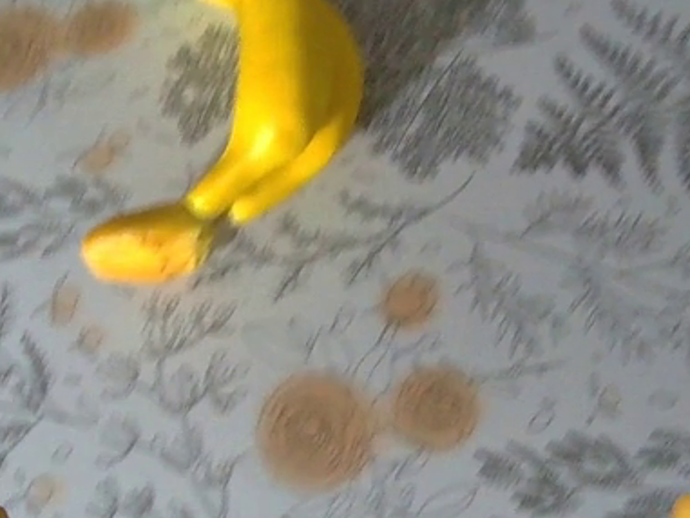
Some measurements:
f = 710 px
How far is the banana at <263, 69> to the surface at <145, 435> in inches? Reply in plain English.

The actual distance between the banana at <263, 69> and the surface at <145, 435> is close to 5.1 inches.

How far is the surface at <444, 261> to the surface at <180, 402> in inches? Reply in plain English.

The actual distance between the surface at <444, 261> and the surface at <180, 402> is close to 4.2 inches.

How far is the surface at <185, 203> to the surface at <299, 15> in inches? Reply in plain English.

The actual distance between the surface at <185, 203> and the surface at <299, 15> is close to 2.8 inches.

How far is the surface at <47, 107> to the surface at <522, 422> in inches? Reply in plain English.

The actual distance between the surface at <47, 107> and the surface at <522, 422> is close to 9.0 inches.

Tell me how much more distant the surface at <47, 107> is than the banana at <263, 69>. (in inches) Reply in plain English.

Seen from the camera, the surface at <47, 107> lies further off than the banana at <263, 69> by about 3.0 inches.

Distance of the surface at <522, 422> from the lens in inches? Reply in plain English.

From the viewpoint of this photo, the surface at <522, 422> is 9.1 inches away.

Find the depth of the surface at <444, 261>. (in inches) Reply in plain English.

The depth of the surface at <444, 261> is 10.1 inches.

Please tell me the depth of the surface at <180, 402> as seen from the camera. (in inches) Reply in plain English.

The depth of the surface at <180, 402> is 9.7 inches.

